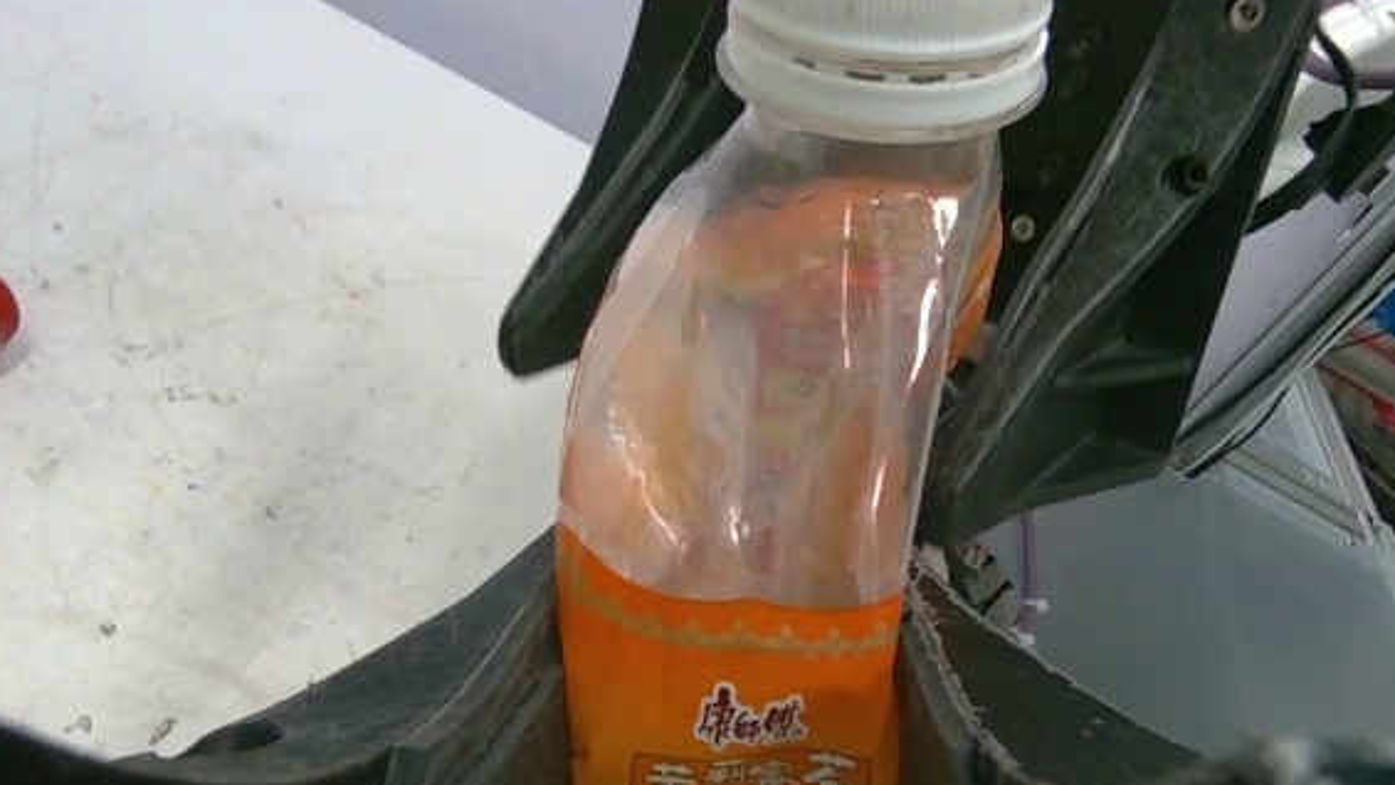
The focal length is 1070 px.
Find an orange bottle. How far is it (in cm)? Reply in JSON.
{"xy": [791, 314], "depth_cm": 10.8}
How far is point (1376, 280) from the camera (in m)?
0.72
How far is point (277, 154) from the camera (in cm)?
59.6
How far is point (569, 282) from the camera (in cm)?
21.5
